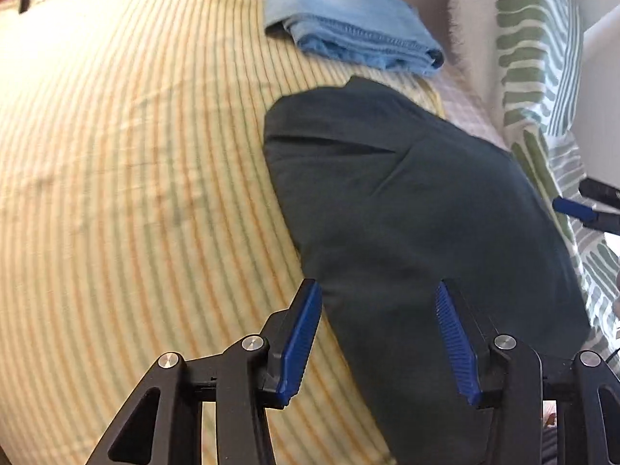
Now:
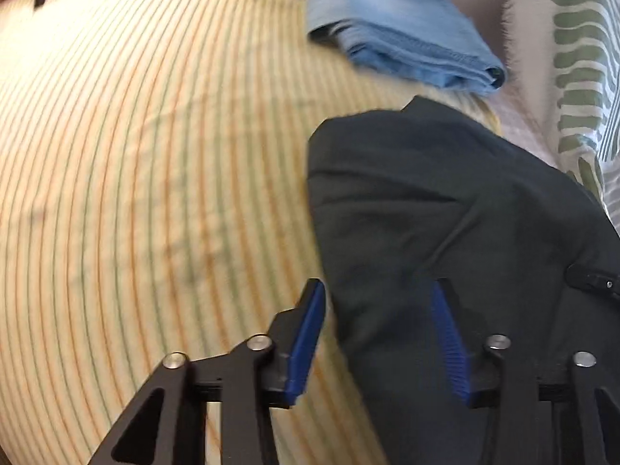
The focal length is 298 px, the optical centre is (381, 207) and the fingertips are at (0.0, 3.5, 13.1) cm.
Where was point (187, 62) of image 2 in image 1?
[165, 55]
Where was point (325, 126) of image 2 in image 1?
[280, 102]
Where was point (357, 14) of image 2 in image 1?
[307, 9]
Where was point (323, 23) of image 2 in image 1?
[278, 19]
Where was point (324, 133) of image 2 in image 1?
[280, 107]
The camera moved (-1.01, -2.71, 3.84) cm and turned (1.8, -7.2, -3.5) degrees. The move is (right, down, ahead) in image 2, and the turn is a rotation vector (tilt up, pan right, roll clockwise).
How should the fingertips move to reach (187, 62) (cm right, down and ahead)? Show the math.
Same point in image 1: (165, 55)
Lens distortion: too large to triangulate
Estimated depth ≈ 15.2 cm
Right of the camera ≈ -13.1 cm
Down from the camera ≈ -9.8 cm
Offset = (right, down, depth) − fingertips = (-13.1, -9.8, 15.2) − (0.0, 3.5, 13.1) = (-13.1, -13.3, 2.1) cm
Would closing now pinch that exact spot? no
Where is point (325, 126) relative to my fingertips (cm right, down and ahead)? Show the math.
Same point in image 1: (280, 102)
Lens distortion: too large to triangulate
Estimated depth ≈ 16.6 cm
Right of the camera ≈ -3.2 cm
Down from the camera ≈ -4.7 cm
Offset = (right, down, depth) − fingertips = (-3.2, -4.7, 16.6) − (0.0, 3.5, 13.1) = (-3.2, -8.2, 3.5) cm
Would closing now pinch that exact spot? no
